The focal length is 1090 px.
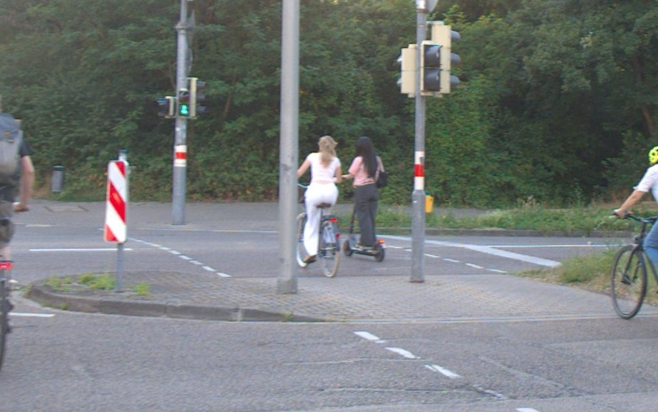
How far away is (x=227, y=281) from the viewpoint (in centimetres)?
1262

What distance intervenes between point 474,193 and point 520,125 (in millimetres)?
3988

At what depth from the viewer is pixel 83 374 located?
761 centimetres

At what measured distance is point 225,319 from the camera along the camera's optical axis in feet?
33.0

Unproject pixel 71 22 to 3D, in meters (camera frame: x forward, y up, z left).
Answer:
(33.26, 5.31, 7.80)

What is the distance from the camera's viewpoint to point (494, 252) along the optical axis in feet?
58.8

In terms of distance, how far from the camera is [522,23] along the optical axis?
3344 centimetres

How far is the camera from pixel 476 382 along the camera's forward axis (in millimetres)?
7679

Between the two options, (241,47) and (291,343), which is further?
(241,47)

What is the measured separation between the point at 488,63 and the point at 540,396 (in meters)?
25.9

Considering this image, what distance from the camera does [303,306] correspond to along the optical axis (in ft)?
34.7

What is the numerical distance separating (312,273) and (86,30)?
21635mm

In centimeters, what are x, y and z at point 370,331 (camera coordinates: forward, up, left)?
(947, -104, -36)

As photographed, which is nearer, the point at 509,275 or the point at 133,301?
the point at 133,301

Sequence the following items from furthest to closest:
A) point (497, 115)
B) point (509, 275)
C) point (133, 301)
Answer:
1. point (497, 115)
2. point (509, 275)
3. point (133, 301)

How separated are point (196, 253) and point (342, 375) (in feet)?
29.3

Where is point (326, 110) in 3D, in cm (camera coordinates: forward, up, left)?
(3196, 268, 7)

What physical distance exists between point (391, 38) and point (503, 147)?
5037 millimetres

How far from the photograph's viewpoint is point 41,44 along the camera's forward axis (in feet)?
116

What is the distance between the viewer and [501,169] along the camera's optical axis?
107ft

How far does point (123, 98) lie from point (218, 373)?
30.0m

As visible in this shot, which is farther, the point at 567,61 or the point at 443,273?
the point at 567,61

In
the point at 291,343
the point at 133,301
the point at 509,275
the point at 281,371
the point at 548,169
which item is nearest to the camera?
the point at 281,371
